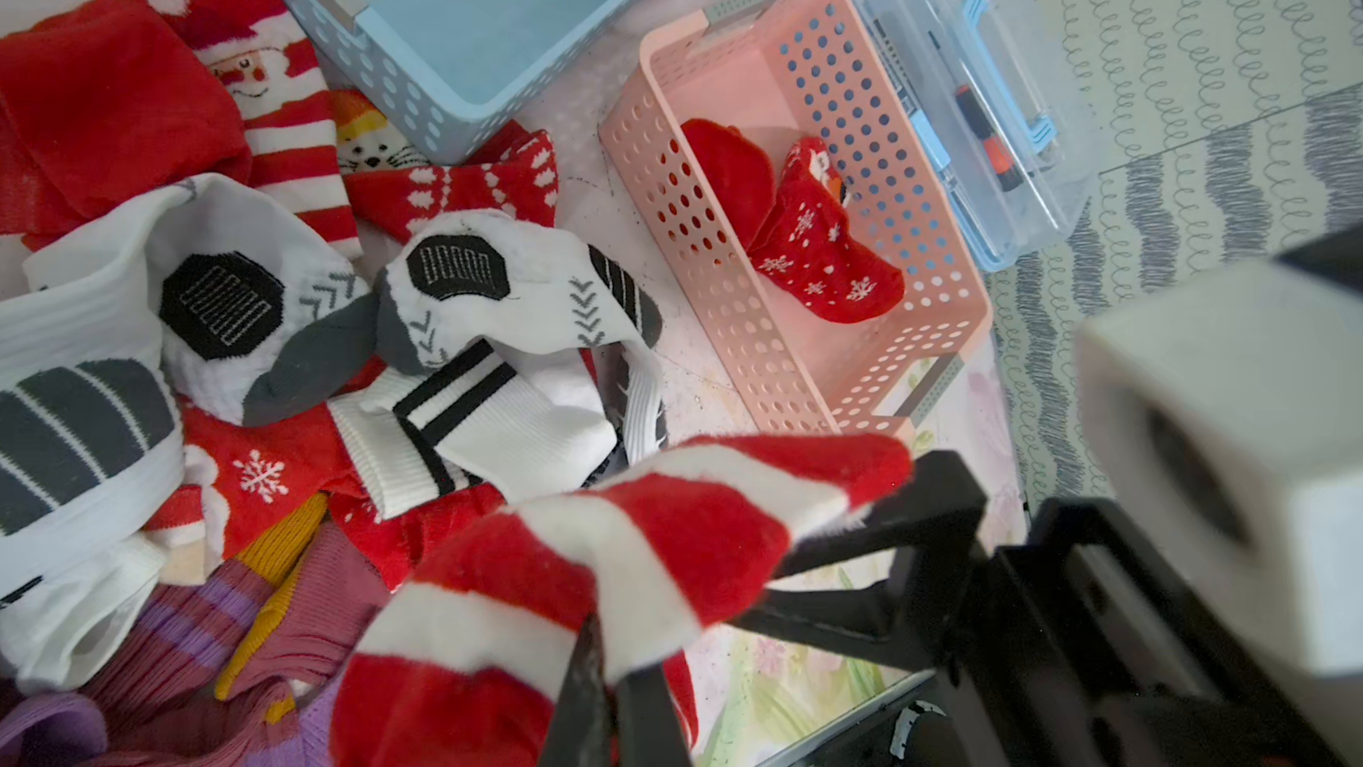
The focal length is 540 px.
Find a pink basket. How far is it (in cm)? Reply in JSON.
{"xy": [760, 63], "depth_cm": 46.2}
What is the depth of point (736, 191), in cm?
32.5
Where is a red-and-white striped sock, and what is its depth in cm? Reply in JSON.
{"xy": [240, 30], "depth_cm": 28.0}
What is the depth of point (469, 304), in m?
0.250
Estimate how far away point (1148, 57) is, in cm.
50.3
